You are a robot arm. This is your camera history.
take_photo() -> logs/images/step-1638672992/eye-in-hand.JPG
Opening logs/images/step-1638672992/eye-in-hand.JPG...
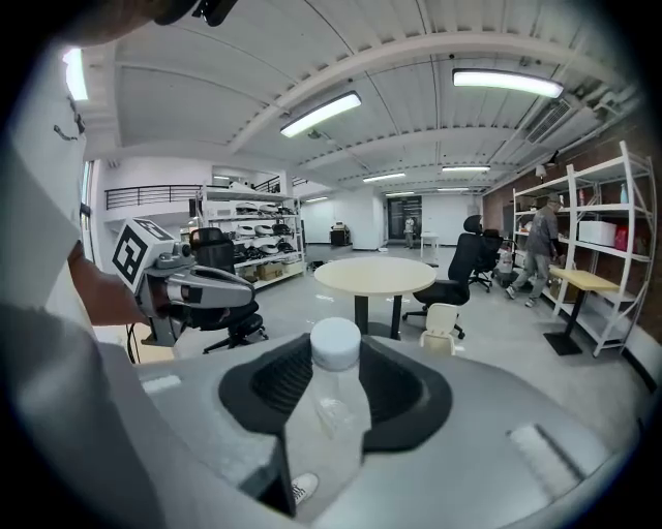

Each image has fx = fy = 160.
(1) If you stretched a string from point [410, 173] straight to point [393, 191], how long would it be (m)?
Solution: 1.42
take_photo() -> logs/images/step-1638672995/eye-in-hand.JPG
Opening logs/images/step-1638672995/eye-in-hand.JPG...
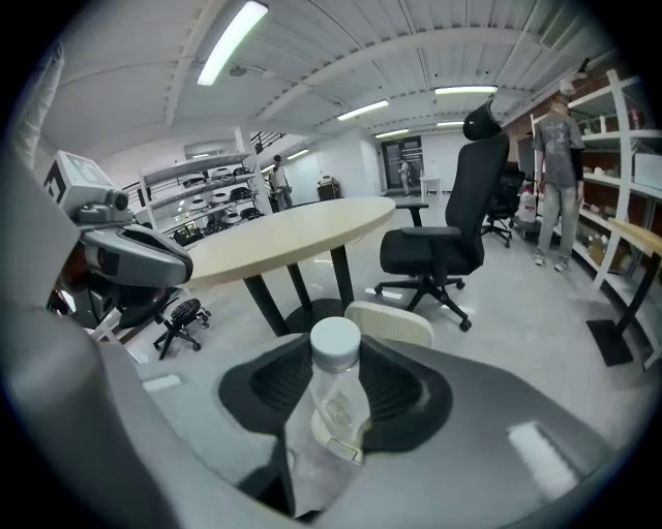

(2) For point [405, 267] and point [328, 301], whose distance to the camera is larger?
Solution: point [328, 301]
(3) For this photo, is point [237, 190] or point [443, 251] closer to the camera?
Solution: point [443, 251]
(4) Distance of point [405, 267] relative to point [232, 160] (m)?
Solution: 3.13
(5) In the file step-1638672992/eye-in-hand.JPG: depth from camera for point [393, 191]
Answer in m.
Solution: 5.33
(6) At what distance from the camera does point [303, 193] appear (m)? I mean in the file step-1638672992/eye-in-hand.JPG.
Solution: 5.40
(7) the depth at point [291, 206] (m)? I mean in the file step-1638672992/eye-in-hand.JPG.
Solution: 3.34
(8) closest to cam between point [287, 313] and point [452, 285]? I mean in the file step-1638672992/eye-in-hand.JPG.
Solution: point [452, 285]
